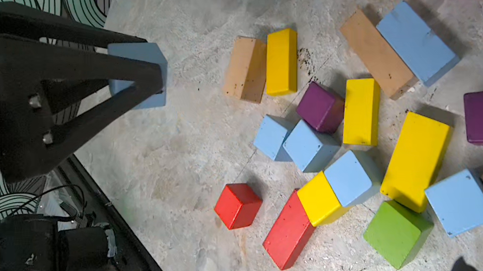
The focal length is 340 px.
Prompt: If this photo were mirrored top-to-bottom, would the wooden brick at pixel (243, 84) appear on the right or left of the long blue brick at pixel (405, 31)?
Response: left

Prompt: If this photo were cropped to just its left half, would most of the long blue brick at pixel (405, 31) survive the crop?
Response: no

